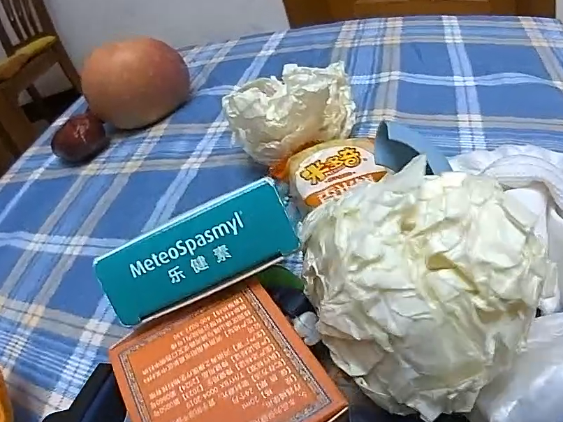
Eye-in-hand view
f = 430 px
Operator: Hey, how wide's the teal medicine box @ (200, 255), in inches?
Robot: Around 0.7 in.
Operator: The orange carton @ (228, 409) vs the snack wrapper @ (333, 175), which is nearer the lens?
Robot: The orange carton.
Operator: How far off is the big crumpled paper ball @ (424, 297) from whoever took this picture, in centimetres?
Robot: Around 7.0 cm.
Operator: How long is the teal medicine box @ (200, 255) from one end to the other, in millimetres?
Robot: Around 48 mm.
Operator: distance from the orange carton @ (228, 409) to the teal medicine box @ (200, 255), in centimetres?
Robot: Around 3.6 cm.
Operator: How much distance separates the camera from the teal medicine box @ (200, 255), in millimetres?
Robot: Around 100 mm.
